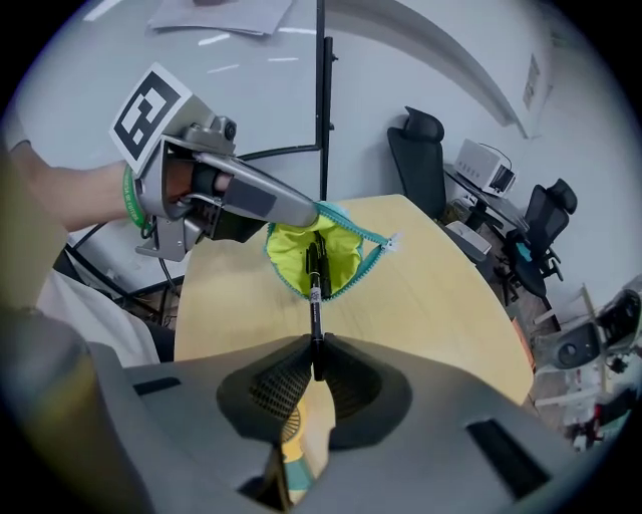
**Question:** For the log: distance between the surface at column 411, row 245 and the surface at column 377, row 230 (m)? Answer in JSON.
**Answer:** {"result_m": 0.082}

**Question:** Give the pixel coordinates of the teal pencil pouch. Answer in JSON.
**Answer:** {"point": [289, 257]}

